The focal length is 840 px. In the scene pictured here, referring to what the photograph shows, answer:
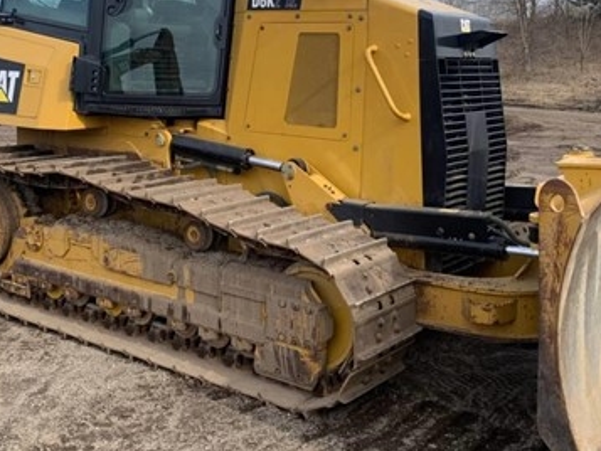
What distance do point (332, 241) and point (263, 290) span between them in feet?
1.54

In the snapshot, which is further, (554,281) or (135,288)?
(135,288)

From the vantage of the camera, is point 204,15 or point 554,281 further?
point 204,15

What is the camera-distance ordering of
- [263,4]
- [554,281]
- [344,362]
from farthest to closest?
[263,4], [344,362], [554,281]

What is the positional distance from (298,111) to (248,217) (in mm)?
856

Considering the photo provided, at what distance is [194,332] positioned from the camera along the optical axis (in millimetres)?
4920

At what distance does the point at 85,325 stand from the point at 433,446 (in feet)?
8.13

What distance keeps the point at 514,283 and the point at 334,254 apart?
926 millimetres

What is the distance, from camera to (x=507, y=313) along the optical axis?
4.19m

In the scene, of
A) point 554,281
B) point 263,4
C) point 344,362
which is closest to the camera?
point 554,281

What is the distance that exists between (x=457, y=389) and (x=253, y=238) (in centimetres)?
145

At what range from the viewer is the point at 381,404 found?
4.54 metres

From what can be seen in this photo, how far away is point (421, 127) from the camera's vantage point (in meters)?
4.65

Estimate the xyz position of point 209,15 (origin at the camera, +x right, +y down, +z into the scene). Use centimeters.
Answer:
(-58, -134, 529)

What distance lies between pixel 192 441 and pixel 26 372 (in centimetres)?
133

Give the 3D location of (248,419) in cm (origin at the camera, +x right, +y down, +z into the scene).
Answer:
(-27, 98, 434)

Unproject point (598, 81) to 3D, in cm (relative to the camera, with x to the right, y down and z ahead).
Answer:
(901, -436, 2536)

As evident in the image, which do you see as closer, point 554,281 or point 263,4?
point 554,281

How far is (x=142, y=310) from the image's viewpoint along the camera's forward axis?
5.12 metres

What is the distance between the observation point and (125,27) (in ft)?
17.7

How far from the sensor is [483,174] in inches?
199

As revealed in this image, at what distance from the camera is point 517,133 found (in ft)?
55.6

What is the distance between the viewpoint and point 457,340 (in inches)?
214
